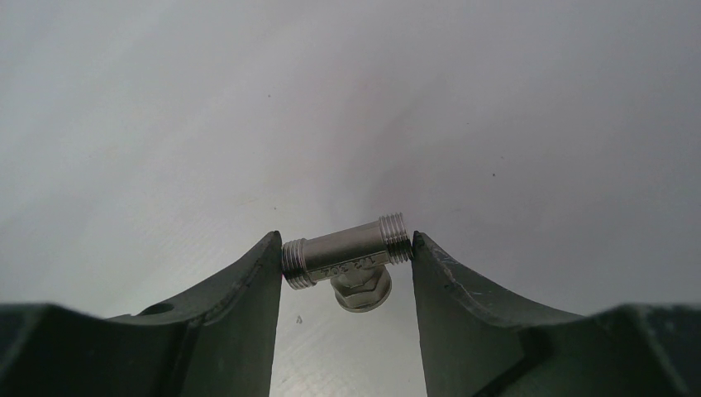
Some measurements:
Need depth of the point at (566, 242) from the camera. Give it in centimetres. Approximately 16 centimetres.
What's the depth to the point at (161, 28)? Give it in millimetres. Approximately 240 millimetres.
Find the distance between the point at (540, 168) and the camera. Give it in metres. Approximately 0.17 metres.
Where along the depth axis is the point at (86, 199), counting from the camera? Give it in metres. Approximately 0.23 metres.
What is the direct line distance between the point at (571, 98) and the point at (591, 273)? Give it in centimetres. Approximately 8 centimetres.
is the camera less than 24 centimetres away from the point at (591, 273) Yes.
